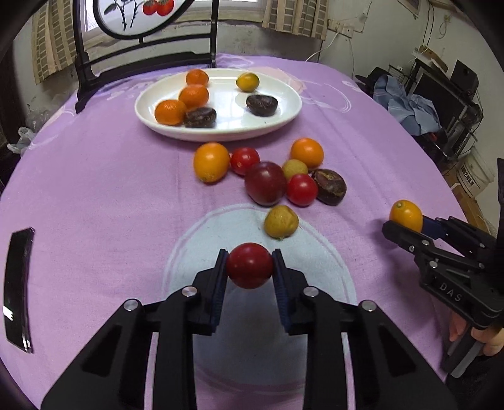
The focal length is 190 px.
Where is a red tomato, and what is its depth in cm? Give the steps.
Position in the image: (249, 264)
Endpoints: (233, 249), (266, 281)
Apparent size = sqrt((266 - 233)^2 + (281 - 249)^2) = 46 px
True size ≈ 2.6 cm
Distance = focal length * true size / apparent size = 190 * 2.6 / 46 = 10.7 cm
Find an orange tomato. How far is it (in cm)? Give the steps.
Position in the image: (210, 162)
Endpoints: (193, 162), (229, 162)
Apparent size = 229 - 193 = 36 px
True size ≈ 3.4 cm
Distance = focal length * true size / apparent size = 190 * 3.4 / 36 = 17.9 cm
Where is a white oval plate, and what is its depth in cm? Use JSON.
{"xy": [235, 117], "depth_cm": 25.7}
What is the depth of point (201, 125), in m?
0.213
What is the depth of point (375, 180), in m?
0.220
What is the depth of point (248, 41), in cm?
76.2
